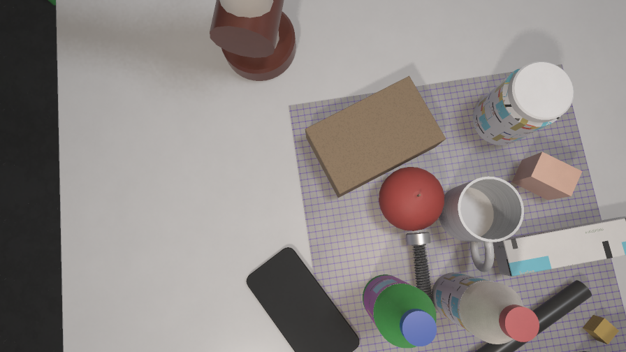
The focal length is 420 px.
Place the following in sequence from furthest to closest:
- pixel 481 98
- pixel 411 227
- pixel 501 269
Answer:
pixel 481 98 > pixel 501 269 > pixel 411 227

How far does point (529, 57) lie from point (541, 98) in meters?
0.172

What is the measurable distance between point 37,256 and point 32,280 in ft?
0.275

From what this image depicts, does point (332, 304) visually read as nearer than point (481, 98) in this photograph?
Yes

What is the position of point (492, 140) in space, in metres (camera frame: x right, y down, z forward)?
(0.243, -0.048, 0.573)

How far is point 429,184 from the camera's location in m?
0.511

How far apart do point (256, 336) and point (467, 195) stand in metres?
0.341

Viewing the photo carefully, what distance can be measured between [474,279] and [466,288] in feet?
0.071

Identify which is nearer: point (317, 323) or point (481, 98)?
point (317, 323)

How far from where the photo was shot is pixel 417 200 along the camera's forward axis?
504 mm

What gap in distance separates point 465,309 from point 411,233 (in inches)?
5.33

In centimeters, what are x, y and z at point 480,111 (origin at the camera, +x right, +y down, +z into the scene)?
(22.2, -8.6, 56.1)

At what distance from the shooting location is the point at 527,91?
0.472 metres

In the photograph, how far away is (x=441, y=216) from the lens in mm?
561

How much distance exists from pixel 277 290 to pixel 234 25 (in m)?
0.332

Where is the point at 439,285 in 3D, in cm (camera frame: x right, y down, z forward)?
(16.2, 13.9, 53.9)

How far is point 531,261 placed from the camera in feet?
1.736

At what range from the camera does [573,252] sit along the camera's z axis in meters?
0.530

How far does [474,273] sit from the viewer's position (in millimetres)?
564

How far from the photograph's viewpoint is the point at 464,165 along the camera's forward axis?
0.586 meters

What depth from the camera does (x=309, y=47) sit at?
61.7 cm

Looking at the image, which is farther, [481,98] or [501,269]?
[481,98]

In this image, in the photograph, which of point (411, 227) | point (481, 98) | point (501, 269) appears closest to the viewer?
point (411, 227)
